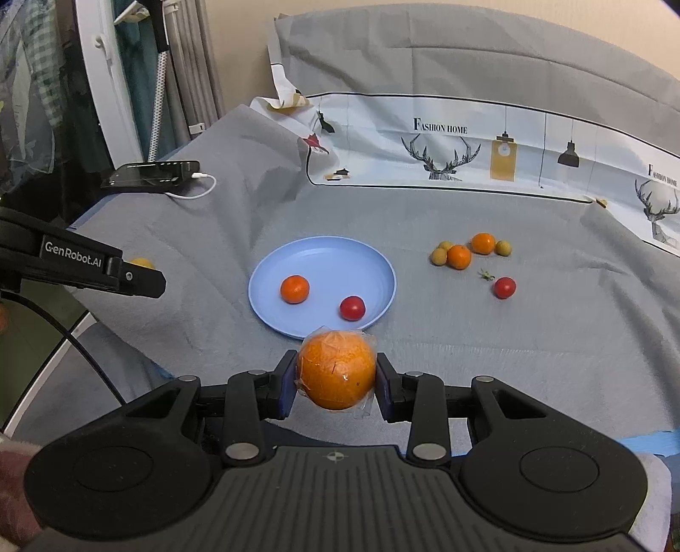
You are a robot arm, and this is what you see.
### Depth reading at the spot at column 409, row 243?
0.517 m

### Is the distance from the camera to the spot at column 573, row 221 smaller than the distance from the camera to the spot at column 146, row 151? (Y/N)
Y

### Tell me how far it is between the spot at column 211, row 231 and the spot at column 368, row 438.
0.336 m

